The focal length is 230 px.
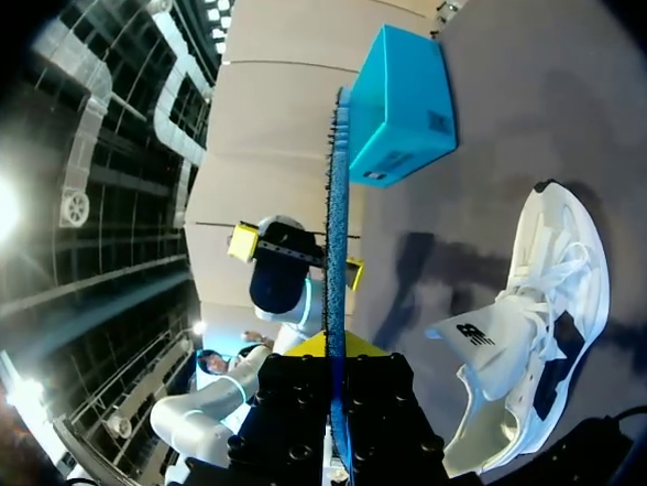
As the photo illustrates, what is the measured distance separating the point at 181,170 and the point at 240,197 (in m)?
4.93

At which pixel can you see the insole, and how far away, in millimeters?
(338, 252), 86 millimeters

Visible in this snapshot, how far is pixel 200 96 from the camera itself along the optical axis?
477.0 centimetres

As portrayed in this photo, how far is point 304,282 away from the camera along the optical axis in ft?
0.94

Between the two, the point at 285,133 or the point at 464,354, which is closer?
the point at 464,354

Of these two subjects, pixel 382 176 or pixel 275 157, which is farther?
pixel 275 157

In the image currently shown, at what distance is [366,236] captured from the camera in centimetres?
84.2

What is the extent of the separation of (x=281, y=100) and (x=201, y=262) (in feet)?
4.76

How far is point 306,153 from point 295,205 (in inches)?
17.95

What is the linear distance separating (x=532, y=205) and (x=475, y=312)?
4.97 inches

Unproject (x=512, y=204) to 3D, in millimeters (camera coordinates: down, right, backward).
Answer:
(-50, 237, -219)

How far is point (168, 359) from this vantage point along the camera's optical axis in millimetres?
4641

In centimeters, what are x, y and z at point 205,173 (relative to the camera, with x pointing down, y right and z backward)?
(-55.4, -95.3, -162.9)

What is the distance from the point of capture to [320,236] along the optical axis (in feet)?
5.57

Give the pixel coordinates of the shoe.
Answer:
(536, 308)

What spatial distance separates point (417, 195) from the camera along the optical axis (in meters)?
0.48

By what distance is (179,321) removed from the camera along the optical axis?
551.4 centimetres

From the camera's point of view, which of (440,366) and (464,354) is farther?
(440,366)

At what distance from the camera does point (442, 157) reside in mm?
381
